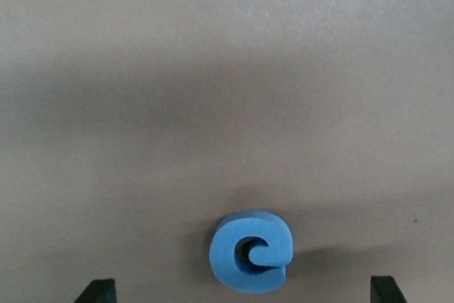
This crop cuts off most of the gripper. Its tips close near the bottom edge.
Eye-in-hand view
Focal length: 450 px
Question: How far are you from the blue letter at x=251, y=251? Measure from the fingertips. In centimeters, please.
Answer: 1.3 cm

